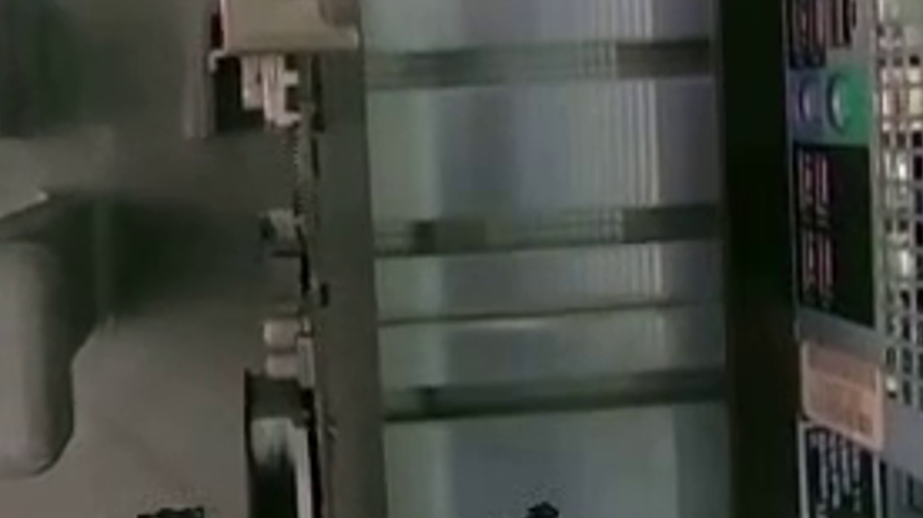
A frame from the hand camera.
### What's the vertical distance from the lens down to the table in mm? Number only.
313

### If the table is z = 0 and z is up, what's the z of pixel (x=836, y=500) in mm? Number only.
16

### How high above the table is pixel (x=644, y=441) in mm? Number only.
0

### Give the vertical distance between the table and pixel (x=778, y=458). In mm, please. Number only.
15

